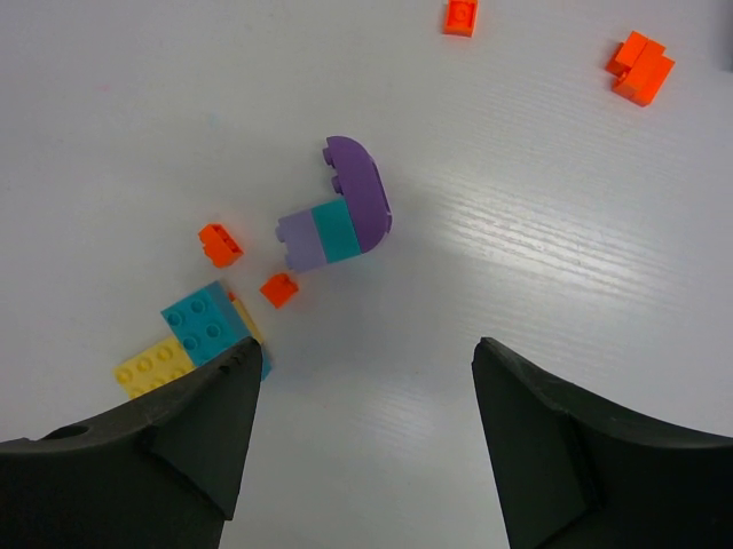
**Question:** Suppose the robot is aiming for the purple arch but is positioned above the larger orange block near (x=639, y=66) by mistake. To fix this, should it move right or left?
(A) left (B) right
**Answer:** A

**Question:** If you numbered the purple arch and the larger orange block near (x=639, y=66) from left to right, which would get number 1: the purple arch or the larger orange block near (x=639, y=66)?
(A) the larger orange block (B) the purple arch
**Answer:** B

**Question:** Compared with the purple arch, does the larger orange block near (x=639, y=66) have more room between it and the photo's top edge?
(A) yes (B) no
**Answer:** B

